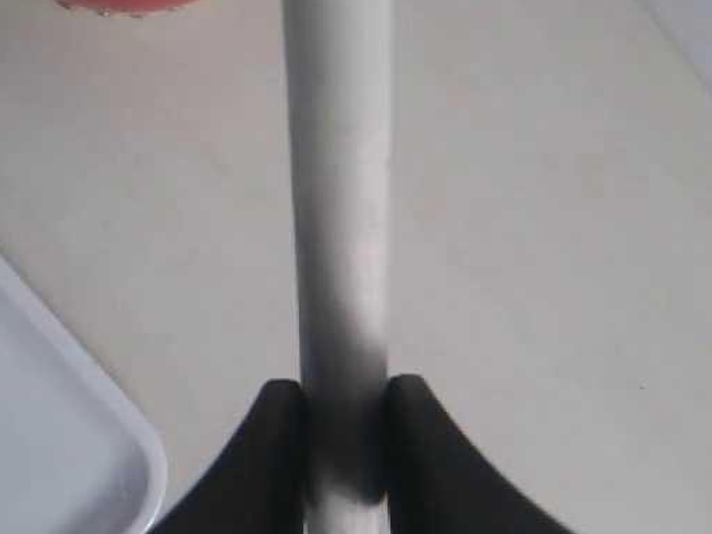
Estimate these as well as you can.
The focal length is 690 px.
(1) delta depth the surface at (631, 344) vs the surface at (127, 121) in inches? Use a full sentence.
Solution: The camera's distance to the surface at (631, 344) is greater than its distance to the surface at (127, 121) by 3 inches.
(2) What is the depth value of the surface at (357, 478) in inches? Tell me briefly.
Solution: The surface at (357, 478) sits 4 inches from the camera.
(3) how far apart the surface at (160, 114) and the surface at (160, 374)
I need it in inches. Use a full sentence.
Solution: distance from the surface at (160, 114) to the surface at (160, 374) is roughly 4 inches
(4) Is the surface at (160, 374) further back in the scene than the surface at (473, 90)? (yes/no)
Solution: No.
